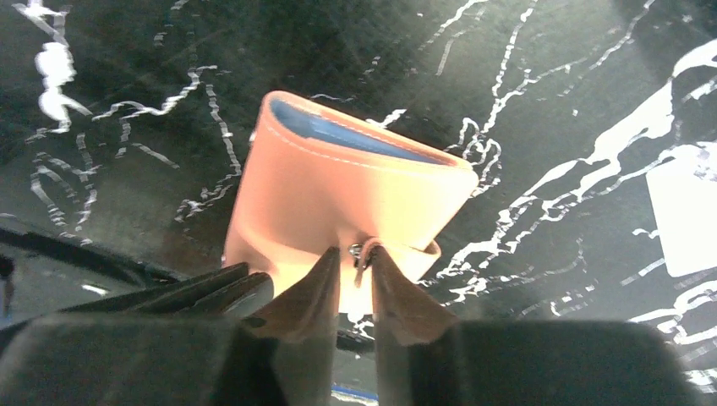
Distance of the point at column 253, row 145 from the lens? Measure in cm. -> approximately 12.4 centimeters
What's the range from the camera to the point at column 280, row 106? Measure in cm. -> approximately 11.3 centimeters
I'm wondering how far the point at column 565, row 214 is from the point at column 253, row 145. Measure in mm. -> approximately 128 millimeters
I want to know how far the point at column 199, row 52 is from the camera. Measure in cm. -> approximately 10.6 centimeters
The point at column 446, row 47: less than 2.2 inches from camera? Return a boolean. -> false
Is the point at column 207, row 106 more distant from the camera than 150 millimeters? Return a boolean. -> false
